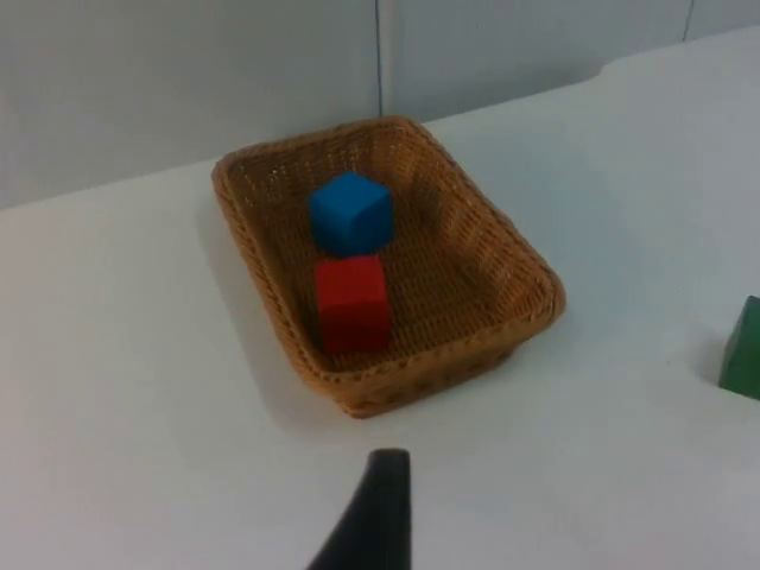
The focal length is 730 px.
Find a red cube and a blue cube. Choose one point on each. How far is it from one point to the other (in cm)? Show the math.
Red cube: pixel (352, 297), depth ≈ 51.1 cm
Blue cube: pixel (352, 208), depth ≈ 58.4 cm
Offset in the image plane ≈ 7.2 cm
Depth offset = 58.4 − 51.1 = 7.3 cm
Total distance = √(offset in the image plane² + depth offset²) = √(7.2² + 7.3²) = 10.3 cm
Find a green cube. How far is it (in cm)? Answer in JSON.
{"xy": [740, 377], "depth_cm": 51.2}
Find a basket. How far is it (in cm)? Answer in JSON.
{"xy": [473, 291], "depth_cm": 58.5}
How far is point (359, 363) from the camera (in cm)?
53.4
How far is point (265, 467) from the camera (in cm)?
48.9
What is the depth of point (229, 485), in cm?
48.0
